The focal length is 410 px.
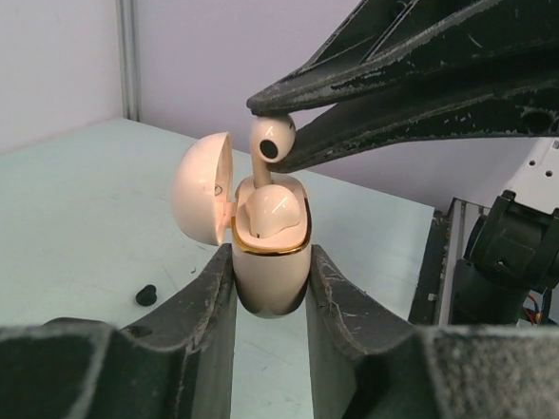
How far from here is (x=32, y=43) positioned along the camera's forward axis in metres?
0.693

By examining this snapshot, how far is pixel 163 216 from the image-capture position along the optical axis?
1.948ft

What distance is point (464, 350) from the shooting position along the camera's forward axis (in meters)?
0.034

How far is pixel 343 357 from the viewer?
0.061 metres

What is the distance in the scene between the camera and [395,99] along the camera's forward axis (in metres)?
0.124

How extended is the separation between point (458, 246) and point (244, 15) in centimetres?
55.4

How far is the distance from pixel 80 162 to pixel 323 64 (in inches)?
26.49

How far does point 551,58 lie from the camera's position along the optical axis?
0.356 ft

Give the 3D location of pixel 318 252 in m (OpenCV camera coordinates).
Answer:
(0.013, 0.014, 0.134)

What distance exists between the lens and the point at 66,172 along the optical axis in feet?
2.207

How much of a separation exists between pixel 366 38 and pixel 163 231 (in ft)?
1.525

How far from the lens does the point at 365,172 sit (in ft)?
2.615

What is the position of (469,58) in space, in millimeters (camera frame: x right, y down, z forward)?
(51, -41, 108)

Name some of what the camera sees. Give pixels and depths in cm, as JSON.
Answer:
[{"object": "cream charging case", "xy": [271, 277], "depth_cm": 10.9}]

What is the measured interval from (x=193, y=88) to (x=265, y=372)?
0.660 metres

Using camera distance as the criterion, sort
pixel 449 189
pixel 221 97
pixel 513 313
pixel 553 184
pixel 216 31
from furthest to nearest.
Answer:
pixel 221 97
pixel 216 31
pixel 449 189
pixel 513 313
pixel 553 184

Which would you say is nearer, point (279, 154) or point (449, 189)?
point (279, 154)

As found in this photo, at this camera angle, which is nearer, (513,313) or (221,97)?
(513,313)
